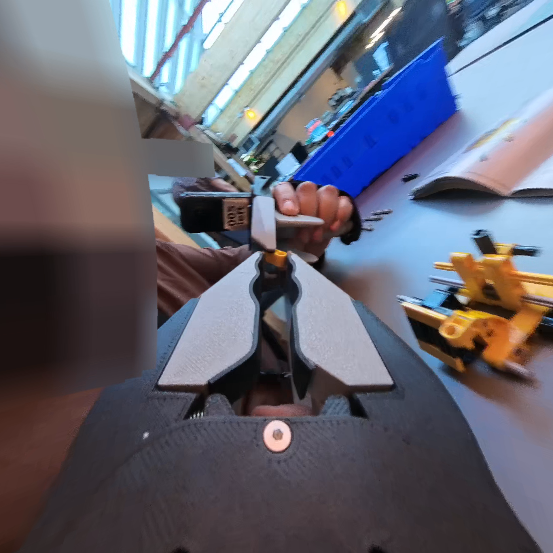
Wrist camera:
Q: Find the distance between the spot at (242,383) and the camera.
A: 71 millimeters.
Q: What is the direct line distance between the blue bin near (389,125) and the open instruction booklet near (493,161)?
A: 250 millimeters.
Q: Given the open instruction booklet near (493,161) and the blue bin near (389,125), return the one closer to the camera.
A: The open instruction booklet.
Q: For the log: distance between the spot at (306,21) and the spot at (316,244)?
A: 7173 millimeters.
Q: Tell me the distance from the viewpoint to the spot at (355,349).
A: 74 millimeters.
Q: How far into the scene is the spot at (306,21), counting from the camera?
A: 4943 millimeters.
